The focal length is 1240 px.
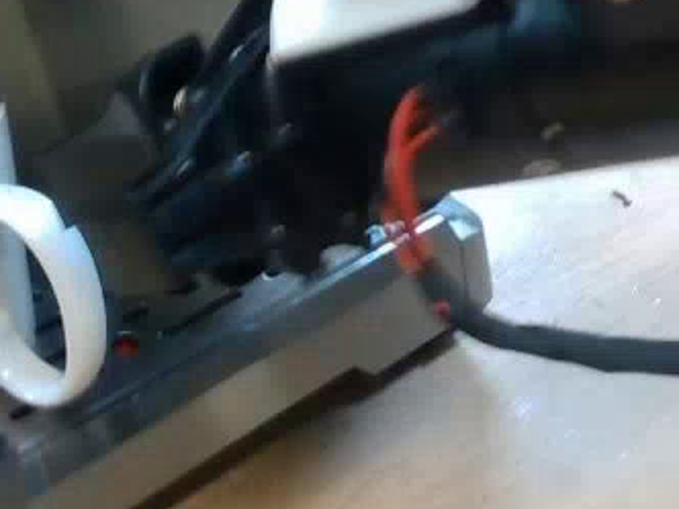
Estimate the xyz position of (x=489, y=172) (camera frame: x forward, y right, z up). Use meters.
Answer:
(0.244, 0.030, 0.016)

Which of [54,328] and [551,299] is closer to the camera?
[54,328]

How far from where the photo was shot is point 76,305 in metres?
0.36

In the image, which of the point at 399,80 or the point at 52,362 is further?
the point at 52,362

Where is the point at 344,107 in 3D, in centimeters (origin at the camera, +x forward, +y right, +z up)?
(25.1, 0.1, 3.0)

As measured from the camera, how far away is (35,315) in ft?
1.43

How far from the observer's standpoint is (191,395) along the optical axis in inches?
16.42

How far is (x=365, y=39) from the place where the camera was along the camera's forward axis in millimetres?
237

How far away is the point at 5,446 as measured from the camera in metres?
0.12

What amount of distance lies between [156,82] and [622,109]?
4.60 inches

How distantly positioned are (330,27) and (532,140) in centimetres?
4.5

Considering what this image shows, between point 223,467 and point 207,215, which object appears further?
point 223,467

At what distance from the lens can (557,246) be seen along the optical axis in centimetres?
58.0

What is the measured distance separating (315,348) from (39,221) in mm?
136

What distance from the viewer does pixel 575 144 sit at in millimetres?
233

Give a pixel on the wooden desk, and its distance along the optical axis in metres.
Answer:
[583, 467], 0.470 metres

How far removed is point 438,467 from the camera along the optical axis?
46.6 centimetres

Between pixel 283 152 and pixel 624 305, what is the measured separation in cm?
33.0

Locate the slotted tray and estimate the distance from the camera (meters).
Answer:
(256, 334), 0.438 meters
